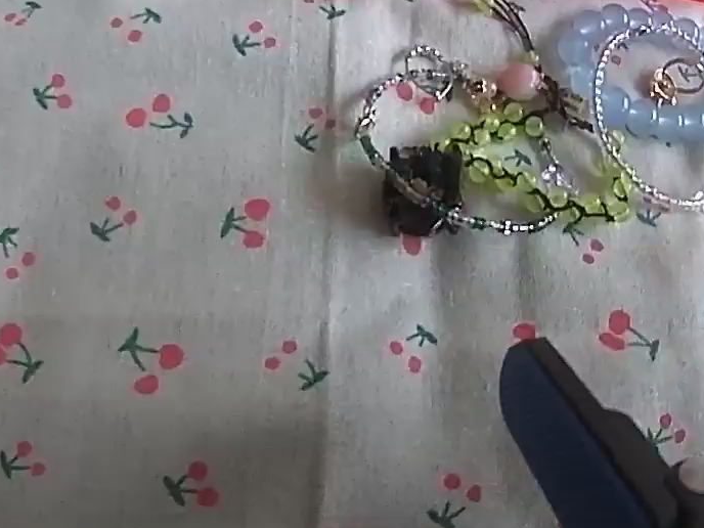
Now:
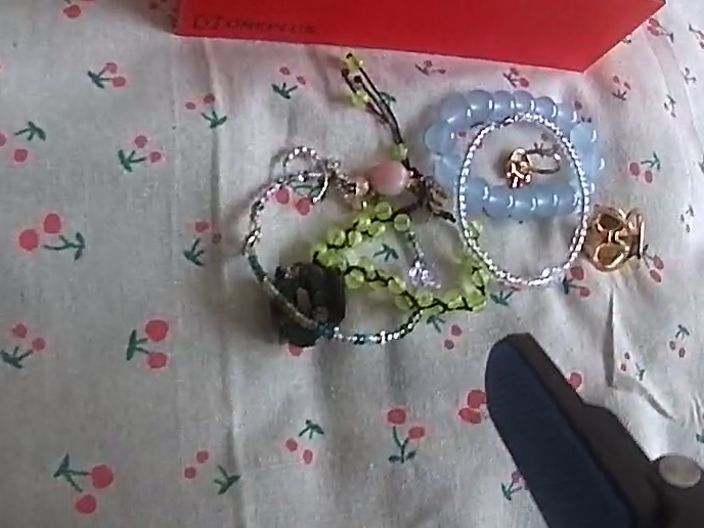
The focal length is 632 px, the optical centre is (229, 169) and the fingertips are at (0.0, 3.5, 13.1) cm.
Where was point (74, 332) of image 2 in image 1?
[169, 207]
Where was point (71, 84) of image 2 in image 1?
out of view
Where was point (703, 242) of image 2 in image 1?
out of view
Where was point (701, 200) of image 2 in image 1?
out of view
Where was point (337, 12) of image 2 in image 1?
out of view
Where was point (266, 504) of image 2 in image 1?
[356, 413]
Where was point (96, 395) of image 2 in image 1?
[181, 273]
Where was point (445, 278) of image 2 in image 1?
[583, 185]
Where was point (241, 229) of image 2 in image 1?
[355, 113]
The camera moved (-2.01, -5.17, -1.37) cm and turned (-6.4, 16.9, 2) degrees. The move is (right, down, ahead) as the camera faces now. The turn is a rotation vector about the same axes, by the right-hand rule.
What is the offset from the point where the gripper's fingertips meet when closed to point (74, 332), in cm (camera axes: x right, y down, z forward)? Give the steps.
Match in image 1: (169, 207)
Lens distortion: small
Without the rotation = (169, 207) rotated by (6.4, -16.9, -2) degrees = (-30, 142)
Shift in y = 142 − 332 = -190 px
Pixels from centre = 142 − 169 = -27 px
Depth = (focal length × move down − pixels from centre × move ahead) ÷ shift = (632 × (-5.17) − (-27) × (-1.37)) ÷ (-190) = (-3267.44 − 36.99) ÷ (-190) = -3304.43 ÷ (-190) = 17.4 cm
Right of the camera ≈ -4.5 cm
Down from the camera ≈ 4.7 cm
Offset = (right, down, depth) − fingertips = (-4.5, 4.7, 17.4) − (0.0, 3.5, 13.1) = (-4.5, 1.2, 4.3) cm
Is that point where the fingertips would close? no
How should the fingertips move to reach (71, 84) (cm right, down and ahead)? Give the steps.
Match in image 1: out of view, so can't triangulate
Depth ≈ 18.9 cm
Right of the camera ≈ -4.9 cm
Down from the camera ≈ -2.6 cm
Offset = (right, down, depth) − fingertips = (-4.9, -2.6, 18.9) − (0.0, 3.5, 13.1) = (-4.9, -6.1, 5.8) cm
Is that point where the fingertips would close? no
